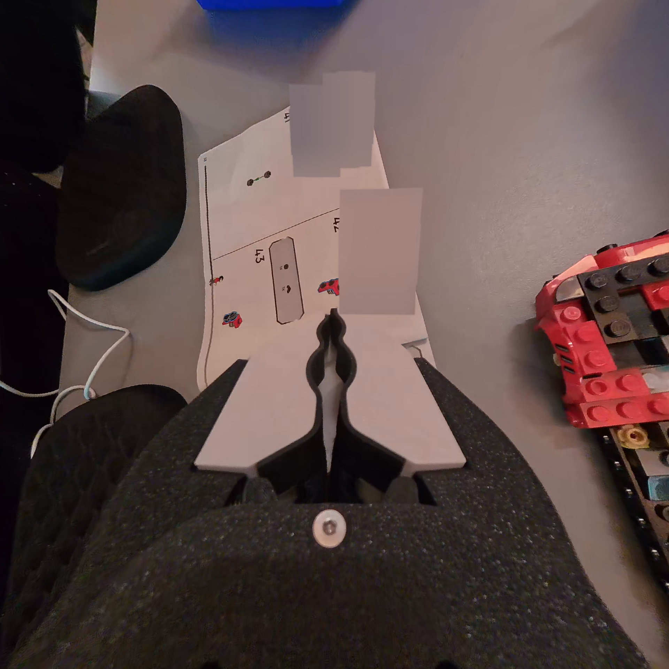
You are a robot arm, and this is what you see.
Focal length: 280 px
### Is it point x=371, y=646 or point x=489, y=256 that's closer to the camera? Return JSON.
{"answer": "point x=371, y=646"}

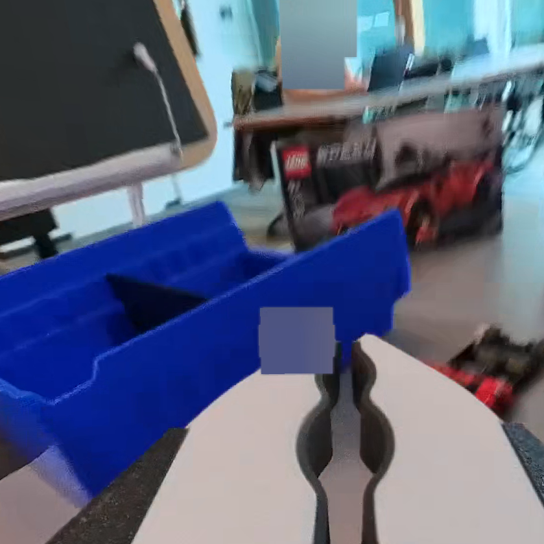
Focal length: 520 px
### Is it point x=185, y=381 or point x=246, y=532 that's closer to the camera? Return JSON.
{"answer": "point x=246, y=532"}

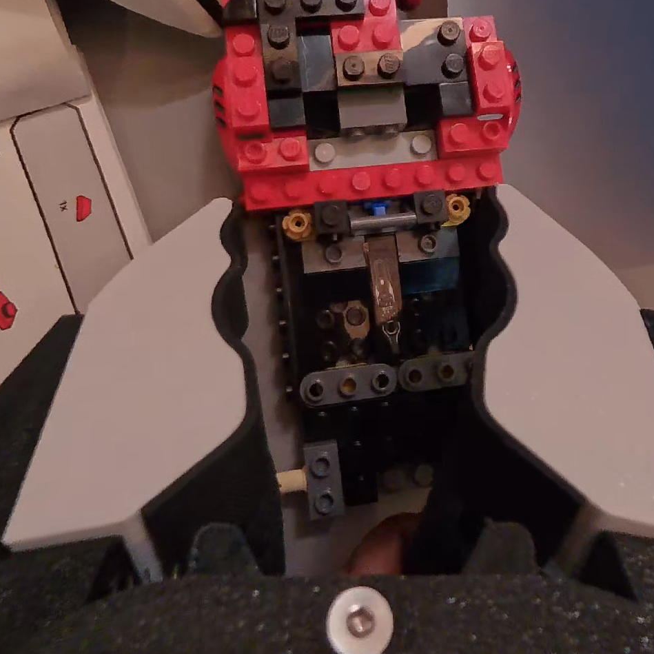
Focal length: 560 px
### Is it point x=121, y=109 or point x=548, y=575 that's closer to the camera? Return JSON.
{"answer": "point x=548, y=575"}

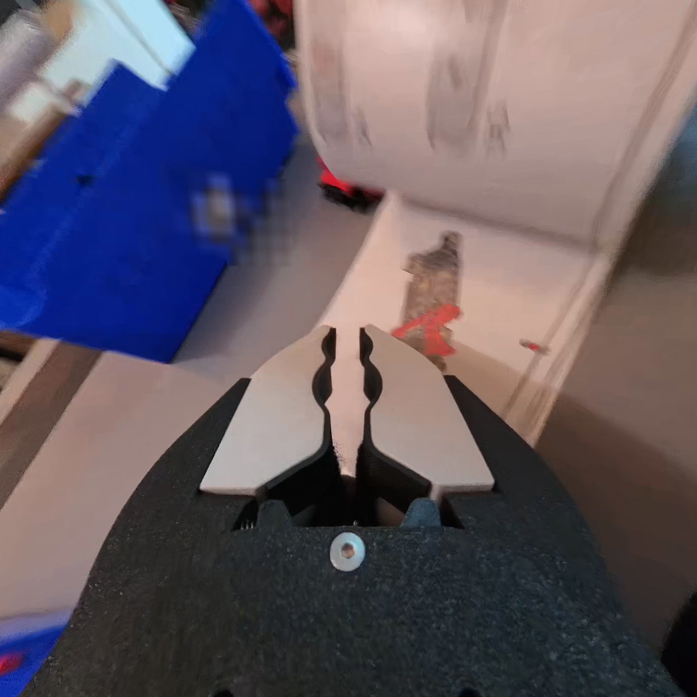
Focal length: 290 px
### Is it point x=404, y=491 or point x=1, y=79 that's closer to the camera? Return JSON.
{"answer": "point x=404, y=491"}

